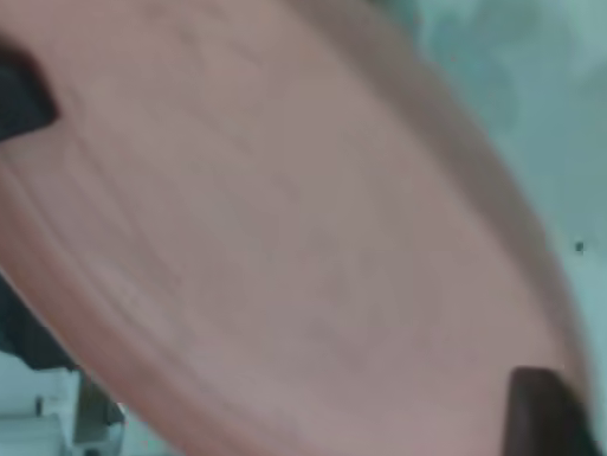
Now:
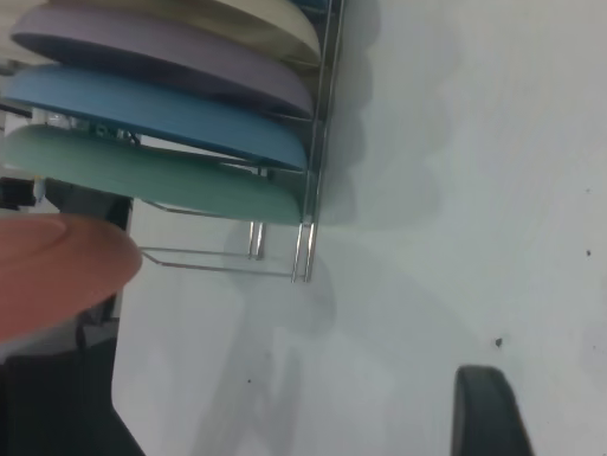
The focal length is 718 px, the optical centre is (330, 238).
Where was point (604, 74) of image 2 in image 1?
out of view
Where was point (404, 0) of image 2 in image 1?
out of view
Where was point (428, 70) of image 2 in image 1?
out of view
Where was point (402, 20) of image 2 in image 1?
out of view
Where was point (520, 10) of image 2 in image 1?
out of view
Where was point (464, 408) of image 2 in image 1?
on the gripper
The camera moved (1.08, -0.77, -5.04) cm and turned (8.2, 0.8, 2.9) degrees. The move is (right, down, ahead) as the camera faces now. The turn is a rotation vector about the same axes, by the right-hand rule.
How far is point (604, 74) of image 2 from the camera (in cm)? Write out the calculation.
Match in image 1: out of view, so can't triangulate
Depth by eye ≈ 30.2 cm
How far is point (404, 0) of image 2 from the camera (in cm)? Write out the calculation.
Match in image 1: out of view, so can't triangulate
Depth by eye ≈ 43.9 cm
